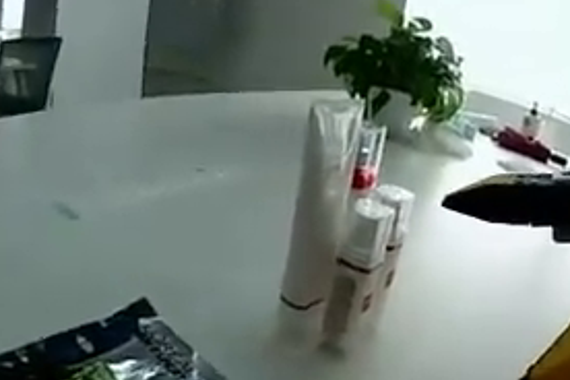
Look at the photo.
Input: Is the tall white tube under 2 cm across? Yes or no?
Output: No
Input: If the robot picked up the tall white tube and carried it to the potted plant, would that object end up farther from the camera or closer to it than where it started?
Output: Farther
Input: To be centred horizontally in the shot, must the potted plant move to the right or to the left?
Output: Left
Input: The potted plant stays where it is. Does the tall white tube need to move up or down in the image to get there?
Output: Up
